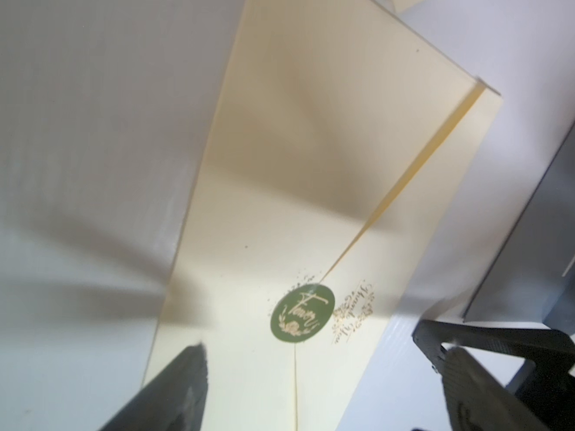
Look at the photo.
Q: Compared to 0.07m, is the round green sticker wider? (yes/no)
A: no
